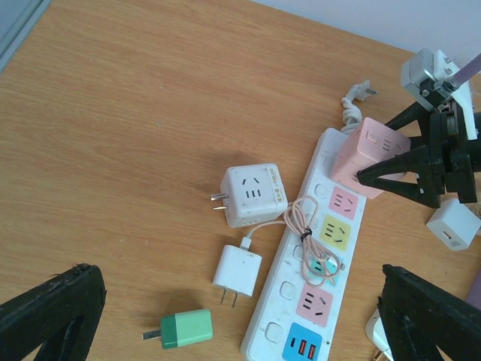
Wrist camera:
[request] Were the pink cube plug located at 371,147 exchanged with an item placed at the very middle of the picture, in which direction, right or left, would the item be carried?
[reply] Right.
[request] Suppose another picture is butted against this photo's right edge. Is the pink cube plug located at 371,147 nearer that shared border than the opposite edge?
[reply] Yes.
